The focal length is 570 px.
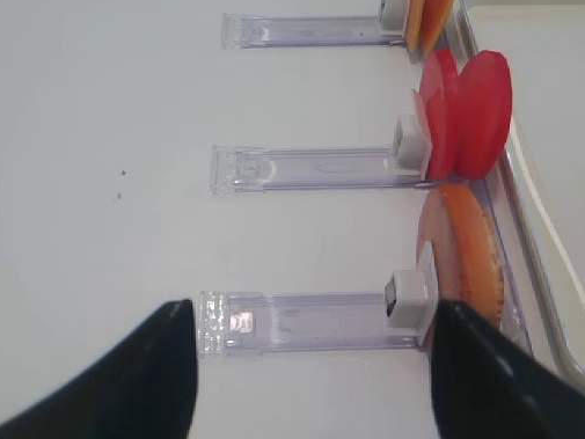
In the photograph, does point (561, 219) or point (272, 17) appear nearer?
point (561, 219)

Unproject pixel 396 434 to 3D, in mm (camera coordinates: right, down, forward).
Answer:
(54, 111, 299)

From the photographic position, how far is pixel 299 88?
1.439 feet

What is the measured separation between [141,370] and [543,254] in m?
0.32

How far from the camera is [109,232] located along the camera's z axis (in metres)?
0.37

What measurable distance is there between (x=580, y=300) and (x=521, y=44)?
23.0 centimetres

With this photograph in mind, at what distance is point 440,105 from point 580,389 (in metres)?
0.17

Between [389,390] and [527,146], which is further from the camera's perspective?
[527,146]

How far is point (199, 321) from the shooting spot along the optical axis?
1.096 ft

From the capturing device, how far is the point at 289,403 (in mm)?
309

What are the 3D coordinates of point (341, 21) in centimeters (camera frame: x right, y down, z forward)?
(4.2, -17.0, 47.9)

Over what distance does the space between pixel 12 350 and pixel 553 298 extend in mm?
307

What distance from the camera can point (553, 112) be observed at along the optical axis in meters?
0.42

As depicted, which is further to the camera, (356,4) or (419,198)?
(356,4)

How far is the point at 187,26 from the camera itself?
482 mm

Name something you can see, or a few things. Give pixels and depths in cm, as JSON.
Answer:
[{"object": "domed bun", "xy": [469, 257], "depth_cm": 24.8}]

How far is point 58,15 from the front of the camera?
0.49 metres

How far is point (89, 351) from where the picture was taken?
1.070 ft
